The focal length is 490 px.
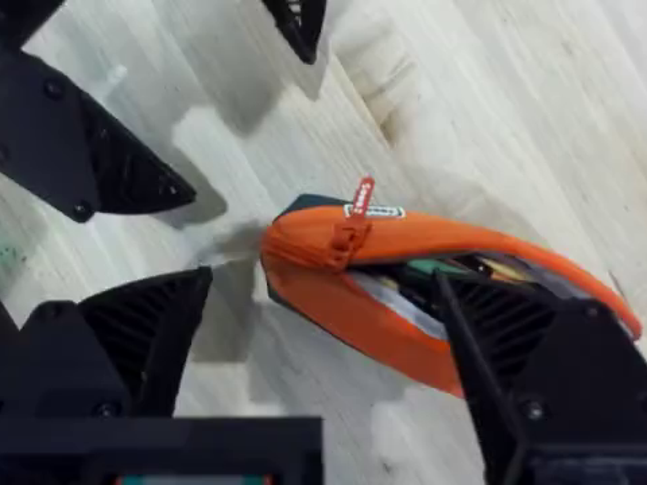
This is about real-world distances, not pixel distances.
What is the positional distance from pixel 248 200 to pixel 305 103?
3.12 inches

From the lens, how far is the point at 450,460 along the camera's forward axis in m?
0.36

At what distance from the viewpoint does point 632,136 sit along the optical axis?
14.15 inches

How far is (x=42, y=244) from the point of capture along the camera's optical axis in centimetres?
34.0

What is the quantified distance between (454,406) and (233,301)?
0.577 ft

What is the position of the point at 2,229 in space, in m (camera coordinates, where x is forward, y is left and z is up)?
(0.338, 0.223, 0.009)

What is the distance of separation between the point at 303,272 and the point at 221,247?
0.09m

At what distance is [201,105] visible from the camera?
0.34 meters

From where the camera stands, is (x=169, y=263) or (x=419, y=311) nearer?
(x=419, y=311)

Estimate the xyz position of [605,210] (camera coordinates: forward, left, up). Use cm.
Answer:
(36.0, -20.4, 2.3)

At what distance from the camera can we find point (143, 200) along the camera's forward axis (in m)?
0.23

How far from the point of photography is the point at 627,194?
36.0 centimetres

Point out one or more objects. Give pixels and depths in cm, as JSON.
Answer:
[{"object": "orange bag", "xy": [419, 303], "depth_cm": 26.2}]

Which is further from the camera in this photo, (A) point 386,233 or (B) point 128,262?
(B) point 128,262

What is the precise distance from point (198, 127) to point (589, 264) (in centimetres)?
29.7

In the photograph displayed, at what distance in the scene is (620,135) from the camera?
35.9 centimetres

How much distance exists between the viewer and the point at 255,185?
1.135ft
